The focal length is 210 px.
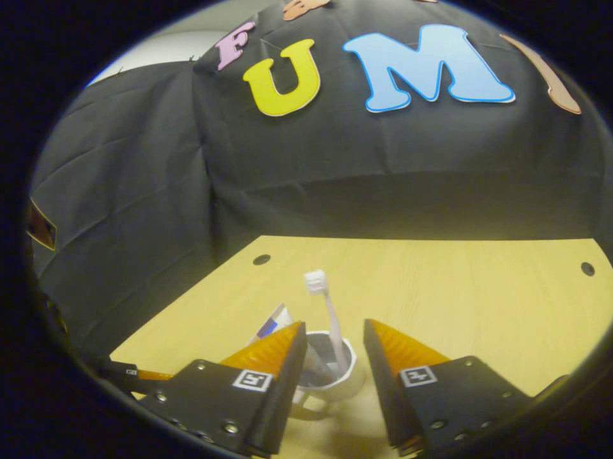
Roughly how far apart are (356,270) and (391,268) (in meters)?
0.076

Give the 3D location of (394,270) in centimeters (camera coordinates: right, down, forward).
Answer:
(18.4, 9.8, 39.7)

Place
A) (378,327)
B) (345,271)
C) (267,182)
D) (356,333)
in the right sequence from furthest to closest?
(267,182) > (345,271) > (356,333) > (378,327)

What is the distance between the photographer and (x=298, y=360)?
10.1cm

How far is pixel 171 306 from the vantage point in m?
0.436

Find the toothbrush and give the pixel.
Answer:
(332, 324)

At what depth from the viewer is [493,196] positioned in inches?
12.62

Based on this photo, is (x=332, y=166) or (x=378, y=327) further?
(x=332, y=166)

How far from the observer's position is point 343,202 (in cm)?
58.6

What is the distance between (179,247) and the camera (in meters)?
0.819

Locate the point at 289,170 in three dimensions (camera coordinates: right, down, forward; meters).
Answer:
(-0.058, -0.215, 0.640)

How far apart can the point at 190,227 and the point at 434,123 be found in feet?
3.296

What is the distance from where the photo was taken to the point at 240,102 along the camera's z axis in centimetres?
62.0

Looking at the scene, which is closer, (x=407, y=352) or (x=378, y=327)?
(x=407, y=352)

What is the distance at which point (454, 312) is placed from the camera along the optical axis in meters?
0.241

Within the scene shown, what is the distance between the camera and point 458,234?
0.421 m

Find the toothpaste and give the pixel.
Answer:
(272, 320)

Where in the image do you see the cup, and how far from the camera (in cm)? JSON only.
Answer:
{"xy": [348, 377], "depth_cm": 13.5}

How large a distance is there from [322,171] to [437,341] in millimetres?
542

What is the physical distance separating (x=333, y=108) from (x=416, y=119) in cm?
22.4
